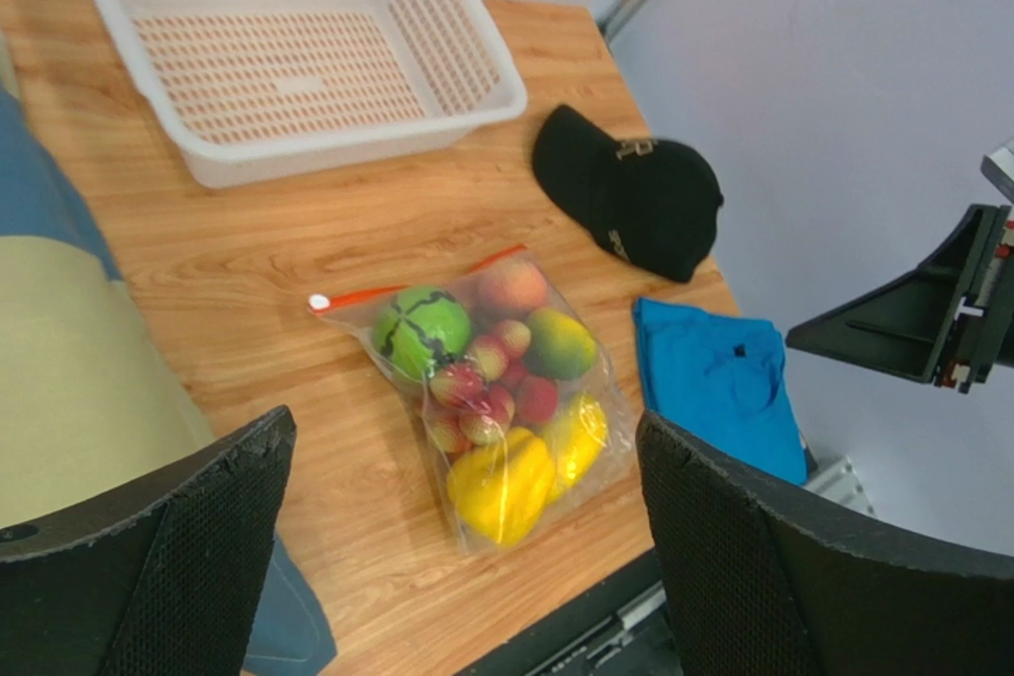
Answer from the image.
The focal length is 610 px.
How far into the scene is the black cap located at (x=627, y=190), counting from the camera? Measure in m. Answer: 0.685 m
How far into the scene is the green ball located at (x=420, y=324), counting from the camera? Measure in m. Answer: 0.476 m
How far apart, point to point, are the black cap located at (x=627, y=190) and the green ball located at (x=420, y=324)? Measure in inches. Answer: 13.4 in
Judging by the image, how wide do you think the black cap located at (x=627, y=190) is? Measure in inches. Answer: 5.1 in
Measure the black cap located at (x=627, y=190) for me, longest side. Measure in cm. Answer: 22.7 cm
